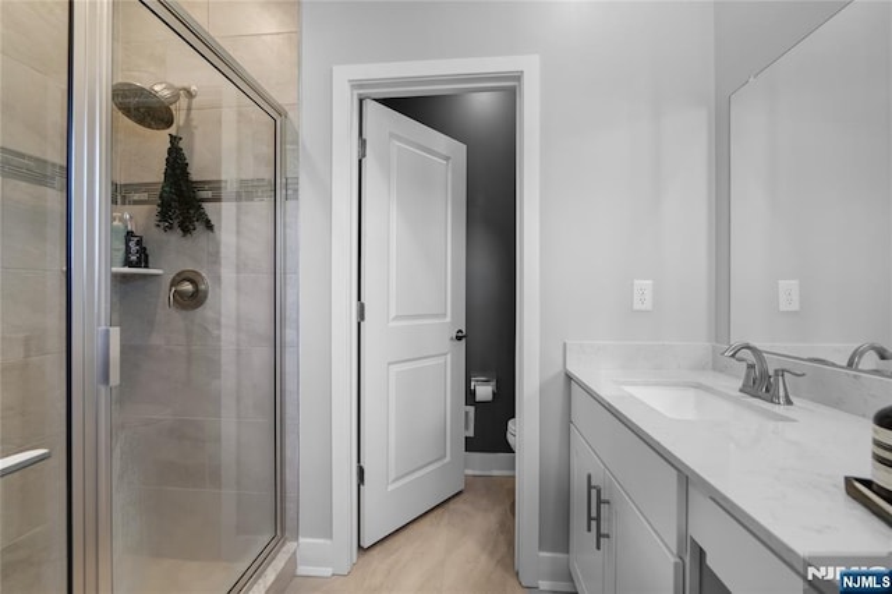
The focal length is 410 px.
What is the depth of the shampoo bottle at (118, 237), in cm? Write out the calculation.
Edge pixels: (118, 213), (118, 267)
True size ≈ 13.3 cm
Apparent size = 267 - 213 = 54 px
Distance = focal length × true size / apparent size = 410 × 13.3 / 54 = 101.0 cm
